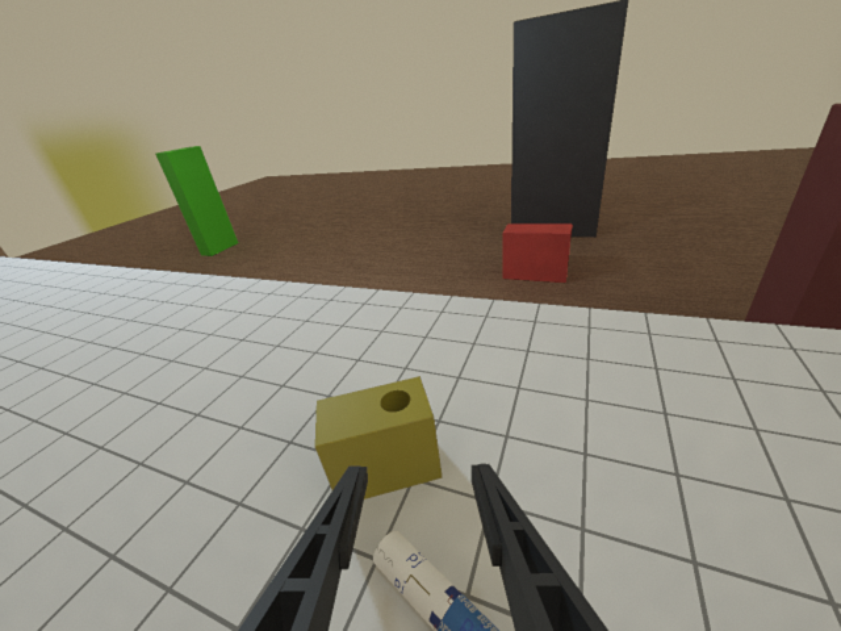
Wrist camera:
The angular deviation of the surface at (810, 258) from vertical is 0 degrees.
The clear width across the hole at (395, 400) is 0.02 meters.
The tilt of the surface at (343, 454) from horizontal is 90 degrees.
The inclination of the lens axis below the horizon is 31 degrees.
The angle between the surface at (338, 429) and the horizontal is 0 degrees.
